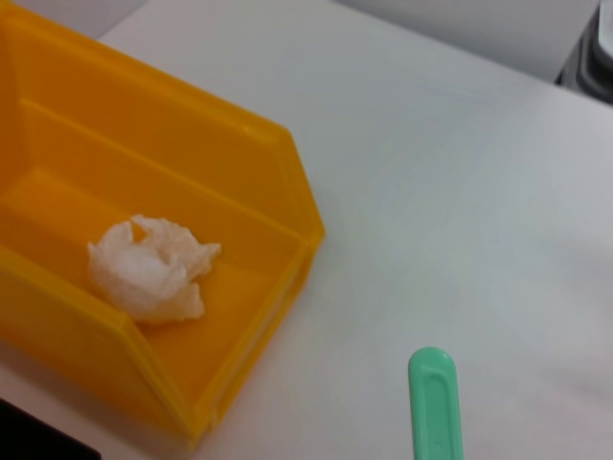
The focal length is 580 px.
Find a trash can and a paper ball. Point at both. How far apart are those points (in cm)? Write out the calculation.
Trash can: pixel (287, 191), depth ≈ 32.1 cm
Paper ball: pixel (151, 268), depth ≈ 32.3 cm
Difference across the image ≈ 8.6 cm
Depth difference = 32.3 - 32.1 = 0.2 cm
Total distance = √(difference across the image² + depth difference²) = √(8.6² + 0.2²) = 8.6 cm
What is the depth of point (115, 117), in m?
0.34
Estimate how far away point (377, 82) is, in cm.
55.9
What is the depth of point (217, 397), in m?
0.28
